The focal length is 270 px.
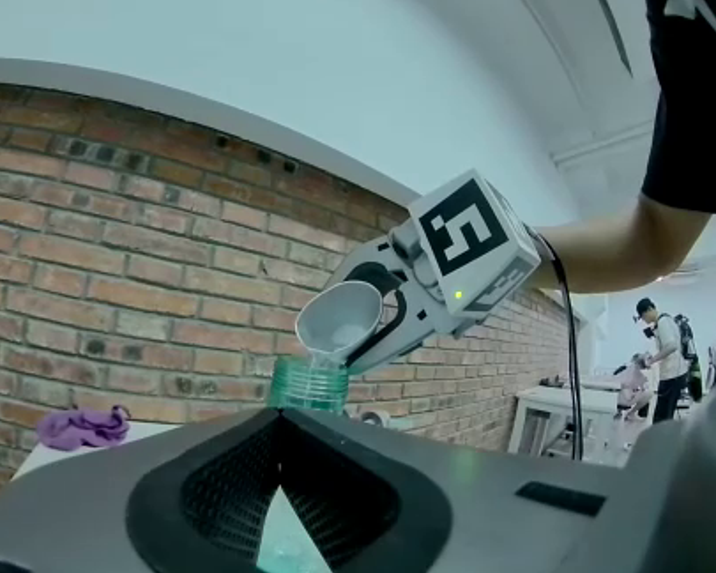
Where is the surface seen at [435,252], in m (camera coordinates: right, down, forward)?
(0.057, -0.025, 0.201)

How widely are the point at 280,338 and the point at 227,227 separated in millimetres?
297

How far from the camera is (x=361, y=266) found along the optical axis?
10.58 inches

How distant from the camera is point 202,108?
1.390 ft

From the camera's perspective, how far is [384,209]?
89.1 cm

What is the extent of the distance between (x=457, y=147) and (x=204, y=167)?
920 mm

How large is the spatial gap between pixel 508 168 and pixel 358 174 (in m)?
1.11

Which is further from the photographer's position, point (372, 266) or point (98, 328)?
point (98, 328)

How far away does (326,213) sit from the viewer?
735mm

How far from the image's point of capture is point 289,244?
0.65m

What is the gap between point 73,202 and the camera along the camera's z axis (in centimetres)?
32.7

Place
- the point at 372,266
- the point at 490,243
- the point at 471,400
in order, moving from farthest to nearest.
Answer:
the point at 471,400 → the point at 372,266 → the point at 490,243

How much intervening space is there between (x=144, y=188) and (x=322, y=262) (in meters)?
0.48

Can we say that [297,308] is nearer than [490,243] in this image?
No

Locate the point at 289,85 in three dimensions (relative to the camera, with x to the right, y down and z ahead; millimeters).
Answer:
(-134, -474, 525)

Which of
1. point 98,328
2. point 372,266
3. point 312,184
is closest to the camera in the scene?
point 372,266

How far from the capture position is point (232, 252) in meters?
0.55

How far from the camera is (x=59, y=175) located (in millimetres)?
303

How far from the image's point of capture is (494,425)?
4.618ft

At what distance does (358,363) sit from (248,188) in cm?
53.3

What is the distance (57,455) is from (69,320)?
0.26 m

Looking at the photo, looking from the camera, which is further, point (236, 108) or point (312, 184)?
point (312, 184)

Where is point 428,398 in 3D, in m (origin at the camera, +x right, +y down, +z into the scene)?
(0.277, 0.416, 0.999)
